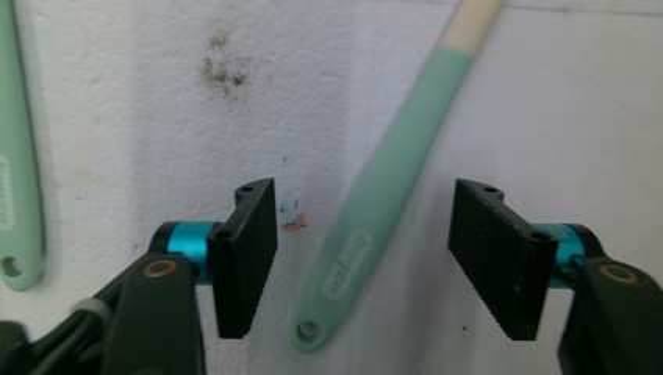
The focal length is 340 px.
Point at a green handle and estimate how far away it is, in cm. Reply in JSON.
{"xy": [366, 221], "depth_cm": 11.1}
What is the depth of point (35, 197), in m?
0.112
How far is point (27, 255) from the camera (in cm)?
11.2
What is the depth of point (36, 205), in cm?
11.2
